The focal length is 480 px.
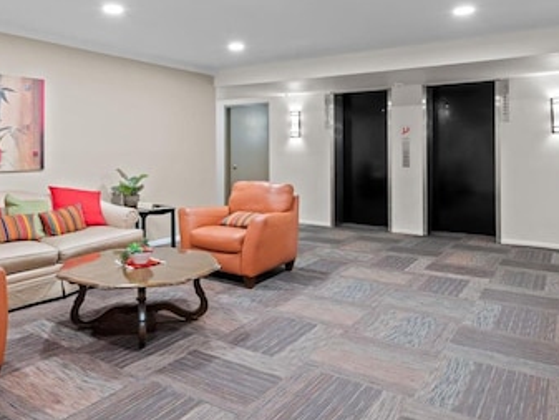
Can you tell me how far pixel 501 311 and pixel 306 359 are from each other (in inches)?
73.3

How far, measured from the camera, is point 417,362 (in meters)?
3.10

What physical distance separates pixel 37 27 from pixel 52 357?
3.36 meters

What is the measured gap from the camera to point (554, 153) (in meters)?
6.40

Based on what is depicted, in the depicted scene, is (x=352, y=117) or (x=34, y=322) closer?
(x=34, y=322)

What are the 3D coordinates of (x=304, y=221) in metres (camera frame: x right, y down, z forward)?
(0.40, 0.17, 8.43)

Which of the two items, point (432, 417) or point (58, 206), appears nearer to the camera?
point (432, 417)

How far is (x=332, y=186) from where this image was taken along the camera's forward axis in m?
8.07

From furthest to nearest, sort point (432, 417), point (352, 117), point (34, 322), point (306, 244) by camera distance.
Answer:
point (352, 117) → point (306, 244) → point (34, 322) → point (432, 417)

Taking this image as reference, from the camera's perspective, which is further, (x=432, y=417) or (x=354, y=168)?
(x=354, y=168)

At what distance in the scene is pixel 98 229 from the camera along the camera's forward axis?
15.9 feet

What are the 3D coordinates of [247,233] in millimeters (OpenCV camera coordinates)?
(-310, 200, 4522)

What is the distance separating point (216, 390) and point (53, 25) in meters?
3.89

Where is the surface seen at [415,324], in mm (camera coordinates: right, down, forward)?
(981, 822, 3749)

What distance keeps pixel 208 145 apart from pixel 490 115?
4102mm

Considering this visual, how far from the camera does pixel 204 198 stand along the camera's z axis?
7.47 metres

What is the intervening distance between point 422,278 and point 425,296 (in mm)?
635

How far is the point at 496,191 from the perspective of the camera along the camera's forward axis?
270 inches

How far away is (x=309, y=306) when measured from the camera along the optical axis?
4109 millimetres

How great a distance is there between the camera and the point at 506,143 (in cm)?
669

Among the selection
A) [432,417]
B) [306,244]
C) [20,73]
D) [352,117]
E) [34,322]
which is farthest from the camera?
[352,117]

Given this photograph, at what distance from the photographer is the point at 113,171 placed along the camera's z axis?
5907mm

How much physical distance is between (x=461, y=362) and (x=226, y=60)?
4952 millimetres
